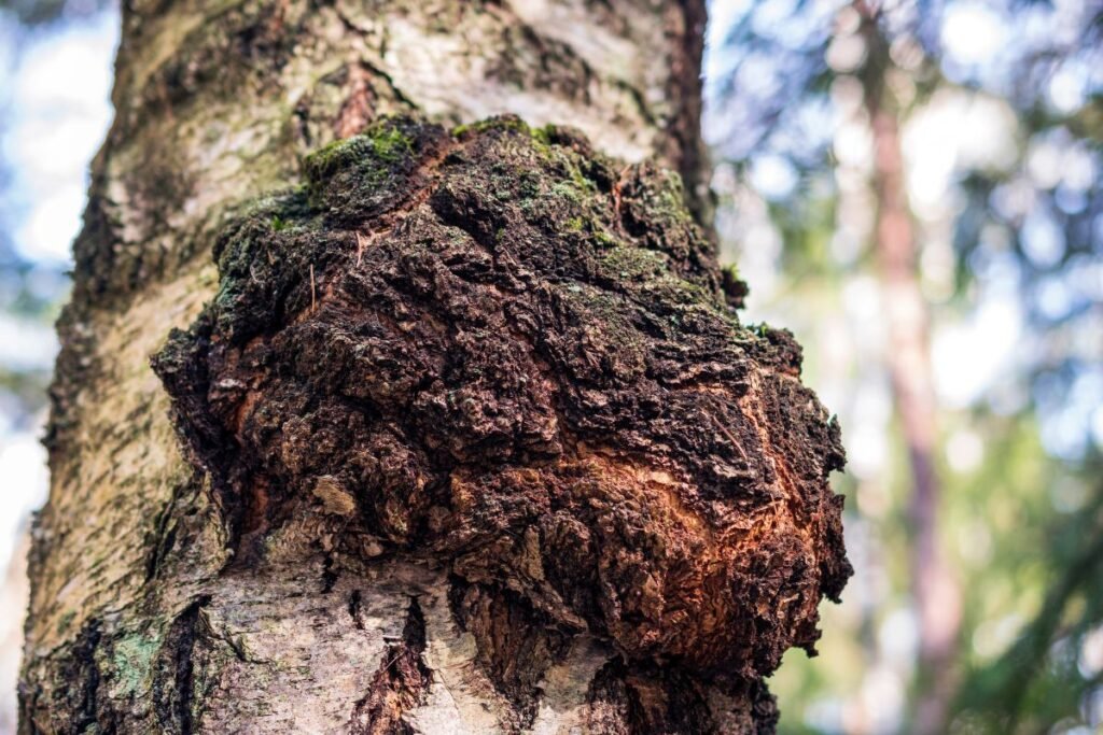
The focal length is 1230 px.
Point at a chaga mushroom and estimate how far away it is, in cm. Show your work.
Pixel: (518, 394)
Edges: (221, 239), (849, 569)
Size in pixels = sqrt((849 - 221)**2 + (569 - 239)**2) = 709 px
True size ~ 30.0 cm
Depth = focal length * true size / size in pixels = 1230 * 30.0 / 709 = 52.0 cm
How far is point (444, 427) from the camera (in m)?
0.504
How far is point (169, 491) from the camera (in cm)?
56.0
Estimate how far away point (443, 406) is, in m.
0.501
